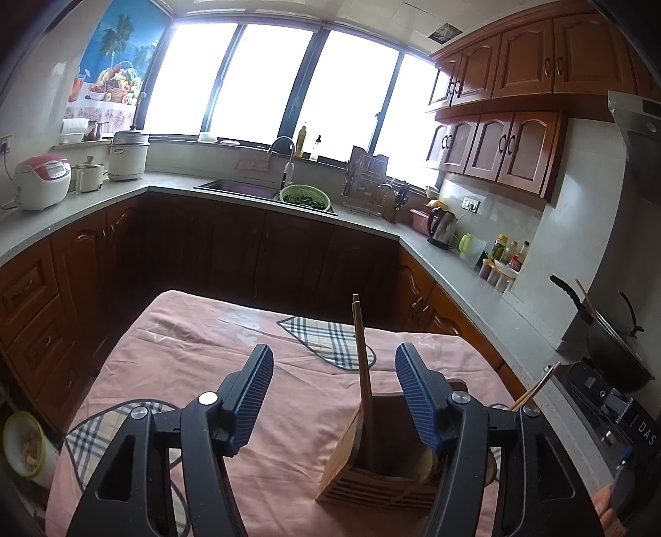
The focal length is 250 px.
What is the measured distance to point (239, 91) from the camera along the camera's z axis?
1.558 meters

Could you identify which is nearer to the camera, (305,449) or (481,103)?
(305,449)

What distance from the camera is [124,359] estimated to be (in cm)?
27.3

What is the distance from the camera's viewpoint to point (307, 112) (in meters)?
1.602

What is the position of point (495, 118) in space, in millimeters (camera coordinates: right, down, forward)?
(974, -959, 1143)

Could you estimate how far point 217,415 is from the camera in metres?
0.065

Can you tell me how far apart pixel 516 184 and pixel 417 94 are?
1011 mm

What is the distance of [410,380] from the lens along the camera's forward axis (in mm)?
94

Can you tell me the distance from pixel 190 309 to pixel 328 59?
6.417 feet

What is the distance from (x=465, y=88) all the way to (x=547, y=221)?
3.559ft

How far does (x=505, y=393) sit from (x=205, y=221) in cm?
138.0

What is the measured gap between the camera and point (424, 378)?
86 mm

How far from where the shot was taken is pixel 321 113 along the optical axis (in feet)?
5.242

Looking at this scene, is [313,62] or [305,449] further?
[313,62]

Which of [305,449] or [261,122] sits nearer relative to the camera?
[305,449]

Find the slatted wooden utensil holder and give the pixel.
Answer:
(372, 475)

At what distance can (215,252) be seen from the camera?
1275mm

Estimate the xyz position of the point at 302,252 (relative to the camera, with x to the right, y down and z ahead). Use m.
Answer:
(-0.141, -0.127, 1.251)
